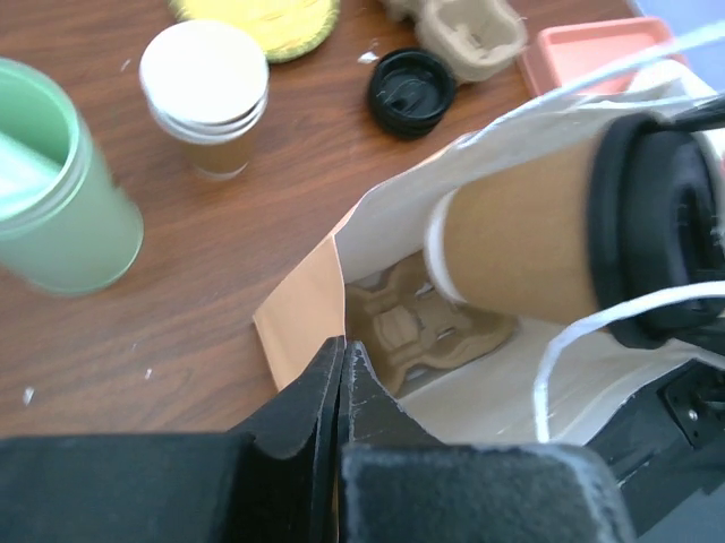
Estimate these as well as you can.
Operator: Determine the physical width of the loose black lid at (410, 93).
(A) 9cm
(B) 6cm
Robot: (A) 9cm
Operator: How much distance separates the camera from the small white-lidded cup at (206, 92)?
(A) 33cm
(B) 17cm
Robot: (A) 33cm
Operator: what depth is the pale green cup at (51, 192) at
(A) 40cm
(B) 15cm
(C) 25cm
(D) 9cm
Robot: (C) 25cm
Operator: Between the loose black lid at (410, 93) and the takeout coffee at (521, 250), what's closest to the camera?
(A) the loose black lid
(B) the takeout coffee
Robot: (B) the takeout coffee
